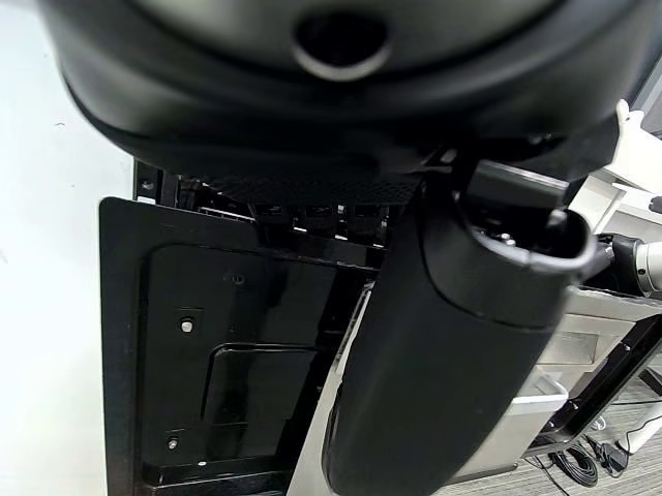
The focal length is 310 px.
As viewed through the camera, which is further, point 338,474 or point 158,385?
point 158,385

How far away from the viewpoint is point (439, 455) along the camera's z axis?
0.280 ft

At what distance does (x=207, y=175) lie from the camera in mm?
67

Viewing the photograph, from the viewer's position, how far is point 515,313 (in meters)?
0.06

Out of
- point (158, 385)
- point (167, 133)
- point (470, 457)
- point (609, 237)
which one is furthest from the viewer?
point (609, 237)

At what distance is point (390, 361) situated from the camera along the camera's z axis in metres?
0.08

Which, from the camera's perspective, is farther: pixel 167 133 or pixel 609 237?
pixel 609 237

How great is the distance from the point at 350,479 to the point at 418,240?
8.3cm

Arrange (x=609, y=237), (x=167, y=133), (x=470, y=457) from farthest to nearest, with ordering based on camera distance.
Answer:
1. (x=609, y=237)
2. (x=470, y=457)
3. (x=167, y=133)

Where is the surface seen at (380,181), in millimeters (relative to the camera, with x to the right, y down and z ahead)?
(8, -19, 75)

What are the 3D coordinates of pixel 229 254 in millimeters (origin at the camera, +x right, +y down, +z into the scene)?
(-59, -3, 157)

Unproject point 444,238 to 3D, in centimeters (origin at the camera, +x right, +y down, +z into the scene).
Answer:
(1.9, -0.5, 6.2)

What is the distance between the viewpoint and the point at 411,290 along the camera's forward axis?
0.07 m

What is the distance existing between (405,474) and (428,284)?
0.206ft

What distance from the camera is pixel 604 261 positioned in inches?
13.06

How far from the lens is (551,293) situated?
59mm

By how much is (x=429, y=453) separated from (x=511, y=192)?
70 mm

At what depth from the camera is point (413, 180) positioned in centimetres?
7.4

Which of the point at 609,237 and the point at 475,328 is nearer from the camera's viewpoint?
the point at 475,328

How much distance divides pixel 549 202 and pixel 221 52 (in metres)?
0.07

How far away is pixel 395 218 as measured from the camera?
11.4 cm

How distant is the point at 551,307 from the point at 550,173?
0.090ft

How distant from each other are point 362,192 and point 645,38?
0.06 metres
